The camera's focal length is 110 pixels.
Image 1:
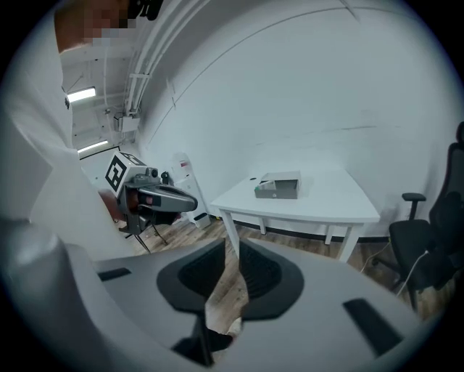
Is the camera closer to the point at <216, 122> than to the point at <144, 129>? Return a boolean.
True
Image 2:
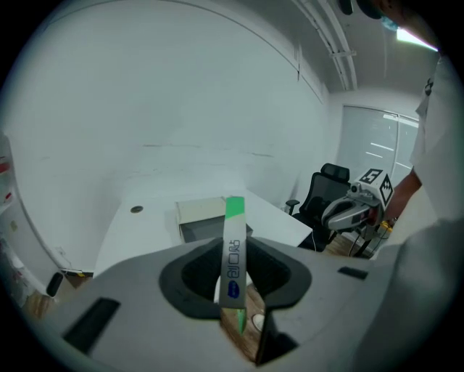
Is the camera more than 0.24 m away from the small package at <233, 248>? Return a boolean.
False
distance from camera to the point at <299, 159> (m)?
Its depth is about 1.22 m.
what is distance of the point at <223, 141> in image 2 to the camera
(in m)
Around 0.66 m.
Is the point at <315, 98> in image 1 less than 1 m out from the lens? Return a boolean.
True
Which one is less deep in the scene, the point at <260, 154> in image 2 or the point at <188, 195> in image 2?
The point at <188, 195> in image 2, by the look of it.
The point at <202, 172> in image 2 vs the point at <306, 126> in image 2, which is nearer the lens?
The point at <202, 172> in image 2.
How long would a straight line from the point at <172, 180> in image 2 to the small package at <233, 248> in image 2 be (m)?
The distance is about 0.60 m.
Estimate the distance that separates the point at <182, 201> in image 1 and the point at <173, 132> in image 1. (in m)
~2.03 m
